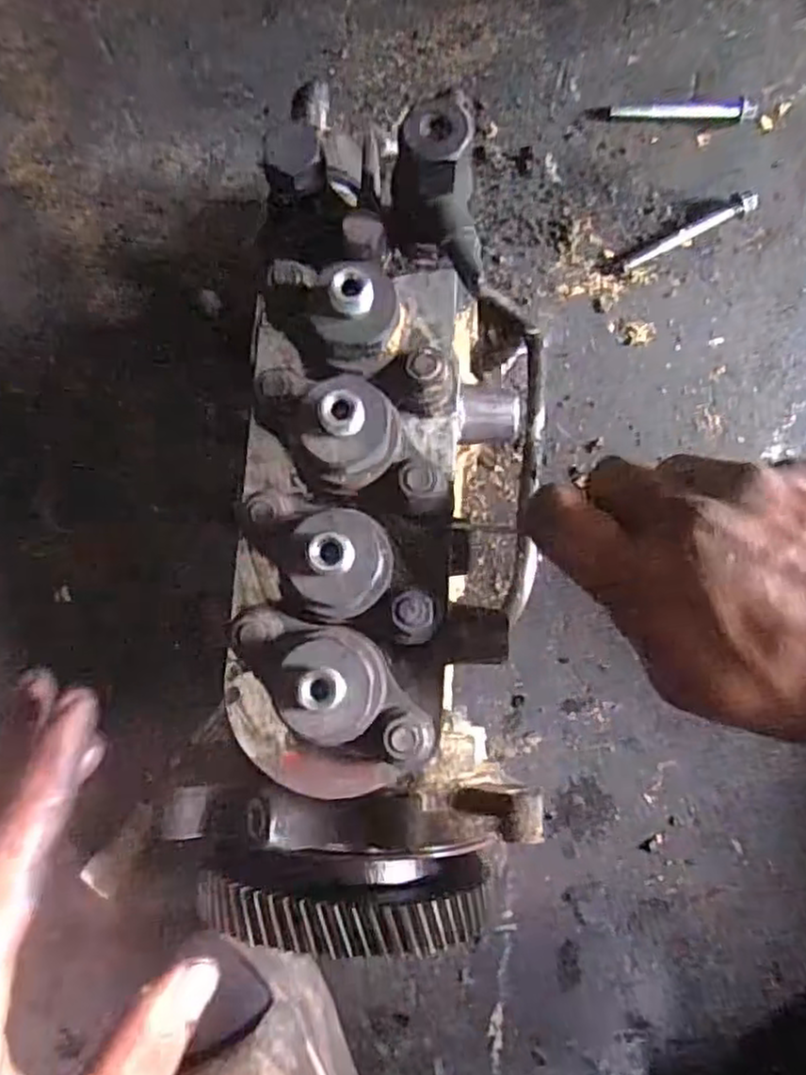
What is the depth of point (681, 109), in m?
0.466
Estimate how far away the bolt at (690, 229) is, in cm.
47.3
